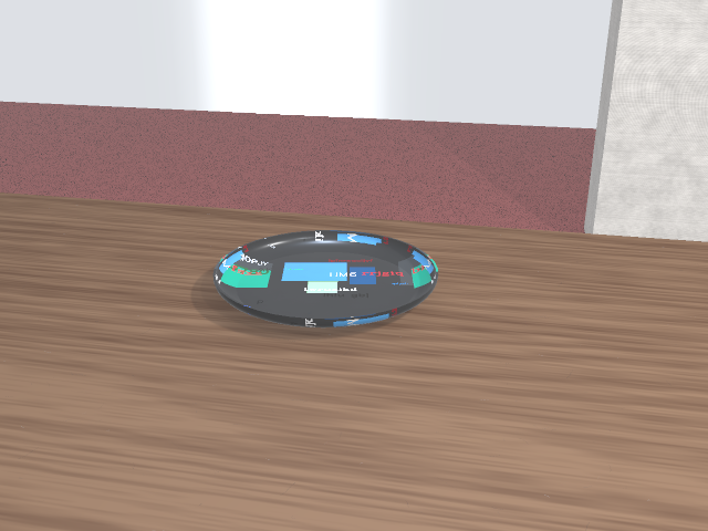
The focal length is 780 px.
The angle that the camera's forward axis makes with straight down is 67 deg.
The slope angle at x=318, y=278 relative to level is 0 deg.
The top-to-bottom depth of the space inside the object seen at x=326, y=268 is 0.6 in.
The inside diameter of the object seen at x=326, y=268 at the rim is 7.4 in.
